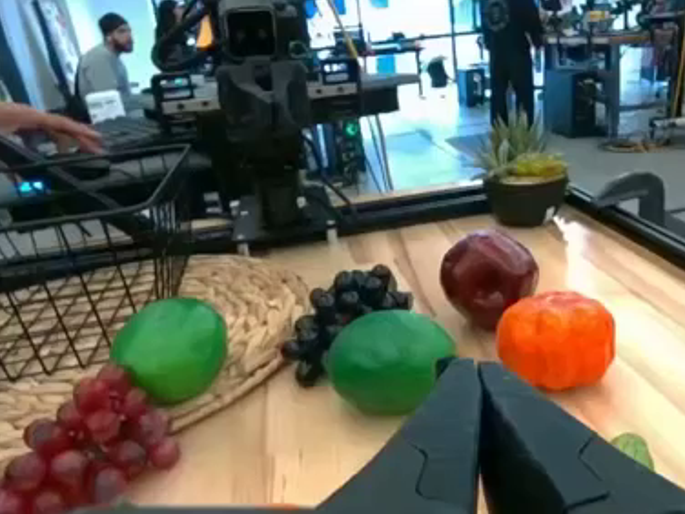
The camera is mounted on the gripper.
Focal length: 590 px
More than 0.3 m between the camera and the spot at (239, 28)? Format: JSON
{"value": true}

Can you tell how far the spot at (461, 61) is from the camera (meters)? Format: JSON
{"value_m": 5.49}

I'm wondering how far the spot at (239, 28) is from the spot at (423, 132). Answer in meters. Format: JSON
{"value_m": 4.81}

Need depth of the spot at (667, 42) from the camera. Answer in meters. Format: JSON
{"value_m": 4.64}

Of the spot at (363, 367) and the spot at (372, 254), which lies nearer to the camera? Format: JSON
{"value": "spot at (363, 367)"}

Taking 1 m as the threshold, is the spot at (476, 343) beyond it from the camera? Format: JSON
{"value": false}

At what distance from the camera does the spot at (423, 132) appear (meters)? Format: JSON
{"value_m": 5.21}

